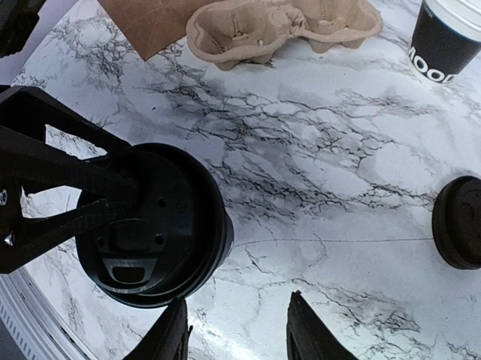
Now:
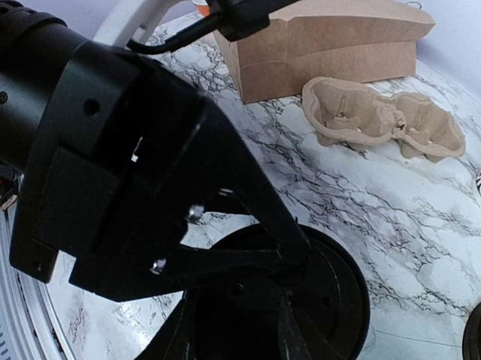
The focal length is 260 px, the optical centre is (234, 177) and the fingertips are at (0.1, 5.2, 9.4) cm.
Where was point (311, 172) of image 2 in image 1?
[218, 100]
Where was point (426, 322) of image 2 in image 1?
[381, 220]
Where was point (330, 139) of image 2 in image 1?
[226, 63]
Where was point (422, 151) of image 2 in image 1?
[327, 41]
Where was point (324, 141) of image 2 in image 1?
[223, 66]
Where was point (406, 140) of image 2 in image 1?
[305, 36]
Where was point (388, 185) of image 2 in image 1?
[304, 87]
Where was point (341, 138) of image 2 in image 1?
[231, 58]
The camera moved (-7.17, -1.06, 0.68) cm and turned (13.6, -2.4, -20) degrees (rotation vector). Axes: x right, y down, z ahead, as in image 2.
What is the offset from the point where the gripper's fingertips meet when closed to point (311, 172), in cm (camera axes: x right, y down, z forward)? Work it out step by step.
Same point in image 1: (218, 100)
Lens distortion: small
Corrected for the turn = (218, 100) rotated by (-13.6, 2.4, 20) degrees = (245, 164)
Disparity in x = 245 - 311 = -66 px
Pixels from centre = 245 - 234 = 11 px
Depth = (focal length * move right - pixels from centre * move ahead) / disparity = (260 * (-7.17) - 11 * 0.68) / (-66) = (-1864.2 - 7.48) / (-66) = -1871.68 / (-66) = 28.4 cm
Right of the camera: about 8.7 cm
Down from the camera: about -0.7 cm
From the fingertips = (right, down, depth) - fingertips = (8.7, -0.7, 28.4) - (0.1, 5.2, 9.4) = (8.6, -5.9, 19.0) cm
Would closing now pinch that exact spot? no
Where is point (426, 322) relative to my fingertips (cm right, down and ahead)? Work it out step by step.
Same point in image 1: (381, 220)
Lens distortion: too large to triangulate
Estimated depth: about 17.0 cm
Right of the camera: about 18.0 cm
Down from the camera: about 13.6 cm
From the fingertips = (right, down, depth) - fingertips = (18.0, 13.6, 17.0) - (0.1, 5.2, 9.4) = (17.9, 8.4, 7.6) cm
Would closing now pinch that exact spot? no
